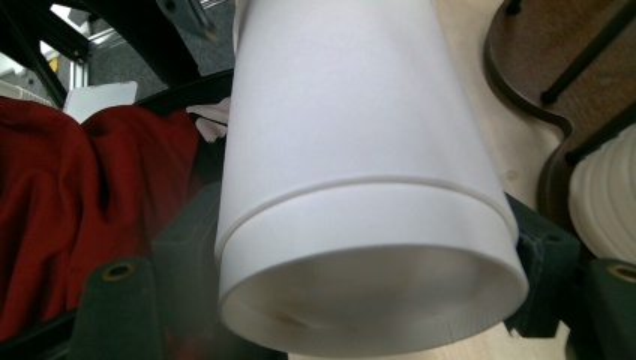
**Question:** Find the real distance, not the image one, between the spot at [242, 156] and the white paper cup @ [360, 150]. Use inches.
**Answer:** About 1.0 inches.

